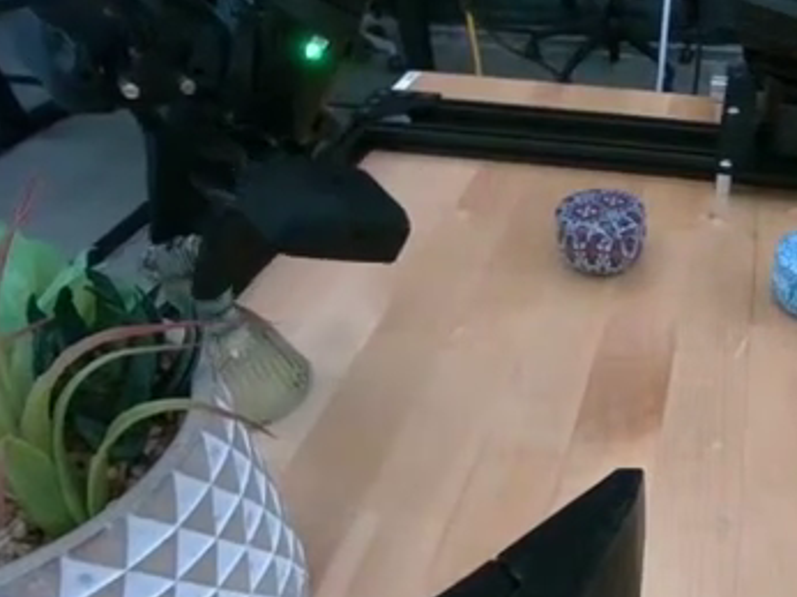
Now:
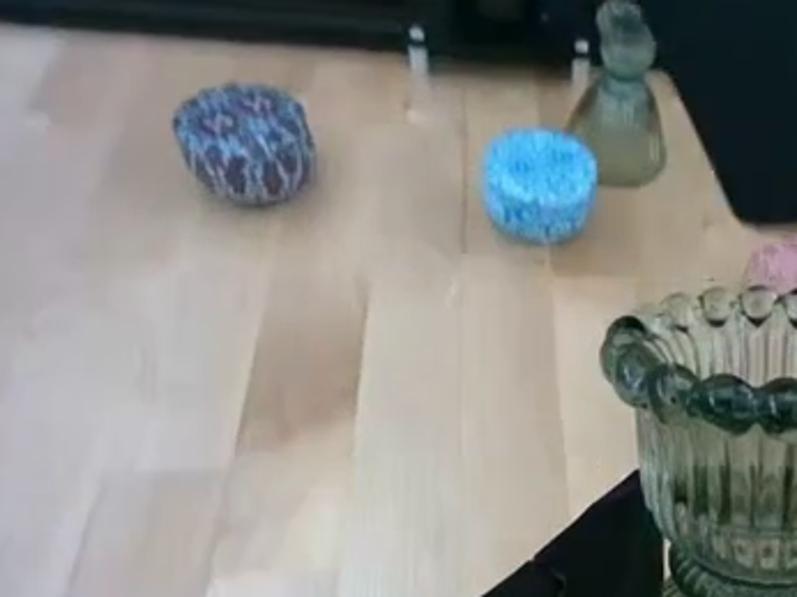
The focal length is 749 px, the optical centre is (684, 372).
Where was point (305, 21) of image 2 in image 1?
[641, 156]
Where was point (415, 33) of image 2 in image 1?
[724, 163]
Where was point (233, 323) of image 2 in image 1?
[577, 353]
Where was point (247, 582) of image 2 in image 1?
hidden
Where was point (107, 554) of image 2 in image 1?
[480, 494]
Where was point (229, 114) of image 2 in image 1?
[594, 206]
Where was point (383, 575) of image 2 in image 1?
[675, 546]
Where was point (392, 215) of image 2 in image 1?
[697, 291]
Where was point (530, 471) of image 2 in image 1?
out of view
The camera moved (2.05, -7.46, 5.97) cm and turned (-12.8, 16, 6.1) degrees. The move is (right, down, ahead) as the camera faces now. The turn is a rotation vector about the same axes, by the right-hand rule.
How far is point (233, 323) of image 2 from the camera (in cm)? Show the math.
Match in image 1: (577, 353)
Lens distortion: small
Corrected for the turn = (577, 353) rotated by (12.8, -16, -6.1) degrees = (329, 197)
Shift in y = 197 - 323 = -126 px
Pixels from centre = 197 - 372 = -175 px
Depth = (focal length × move down - pixels from centre × move ahead) / shift = (749 × (-7.46) - (-175) × 5.97) / (-126) = (-5587.54 - (-1044.75)) / (-126) = -4542.79 / (-126) = 36.1 cm
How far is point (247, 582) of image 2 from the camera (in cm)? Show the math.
Match in image 1: hidden, so can't triangulate
Depth by eye ≈ 29.4 cm
